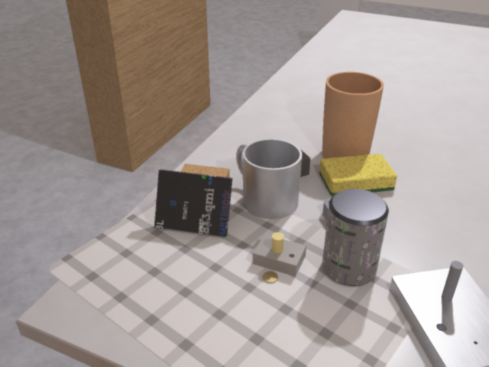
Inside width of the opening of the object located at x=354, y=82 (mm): 88
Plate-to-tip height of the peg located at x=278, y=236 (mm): 24
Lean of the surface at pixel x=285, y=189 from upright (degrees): 0
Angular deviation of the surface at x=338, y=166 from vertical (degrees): 90
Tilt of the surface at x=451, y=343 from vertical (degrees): 90
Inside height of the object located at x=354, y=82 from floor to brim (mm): 139
